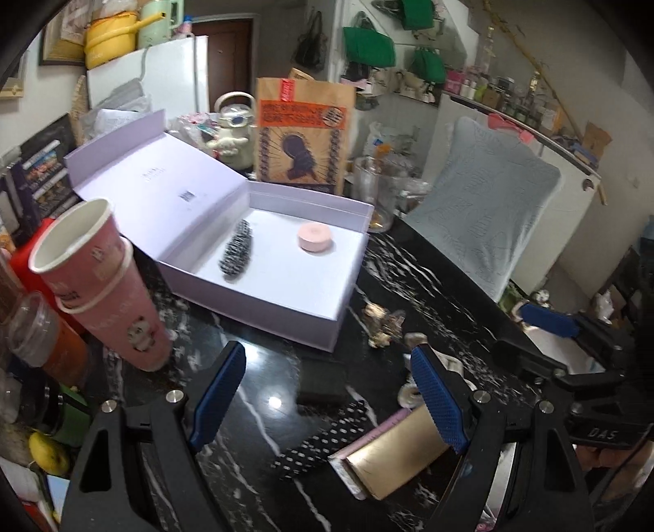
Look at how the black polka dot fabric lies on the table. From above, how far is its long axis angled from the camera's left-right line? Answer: 41 deg
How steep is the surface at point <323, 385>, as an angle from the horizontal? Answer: 5 deg
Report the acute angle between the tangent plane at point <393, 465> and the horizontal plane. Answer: 1 deg
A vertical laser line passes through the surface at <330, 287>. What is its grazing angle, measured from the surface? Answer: 88 deg
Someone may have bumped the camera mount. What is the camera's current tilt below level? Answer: 44 deg
